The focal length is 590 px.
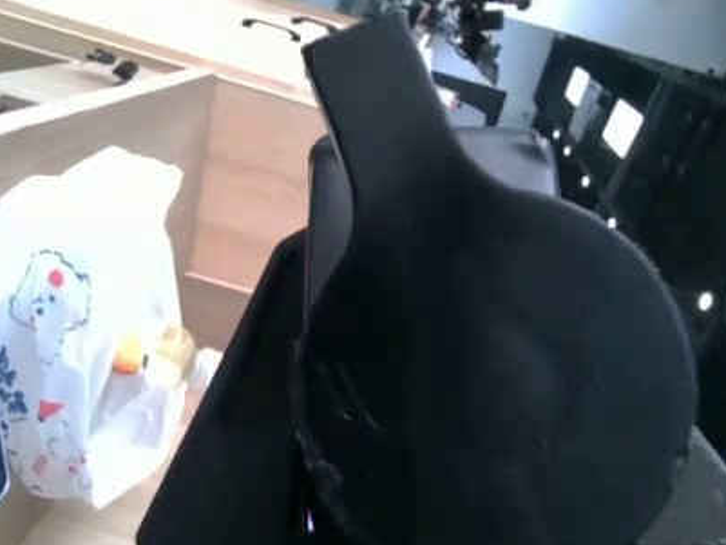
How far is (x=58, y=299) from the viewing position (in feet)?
1.403

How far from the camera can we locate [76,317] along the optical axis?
17.01 inches

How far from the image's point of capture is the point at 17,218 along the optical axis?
42.0cm

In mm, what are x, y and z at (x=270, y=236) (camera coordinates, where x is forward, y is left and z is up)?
(917, 144, 56)

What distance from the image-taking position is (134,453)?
57.5cm

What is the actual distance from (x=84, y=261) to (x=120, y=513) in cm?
38.0

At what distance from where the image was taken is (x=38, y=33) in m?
0.819

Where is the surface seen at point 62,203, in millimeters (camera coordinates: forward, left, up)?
(424, 218, 50)

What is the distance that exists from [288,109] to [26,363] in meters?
0.520

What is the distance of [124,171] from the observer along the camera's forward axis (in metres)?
0.446

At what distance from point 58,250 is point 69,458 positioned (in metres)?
0.199

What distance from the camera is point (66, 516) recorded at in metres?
0.642

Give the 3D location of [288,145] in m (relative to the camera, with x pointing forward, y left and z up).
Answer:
(0.865, 0.109, 0.185)

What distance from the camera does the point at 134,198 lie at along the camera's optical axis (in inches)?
17.42

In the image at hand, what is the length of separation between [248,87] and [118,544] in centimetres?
60.4

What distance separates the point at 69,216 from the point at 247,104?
47.1cm

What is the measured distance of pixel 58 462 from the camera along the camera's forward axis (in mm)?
506
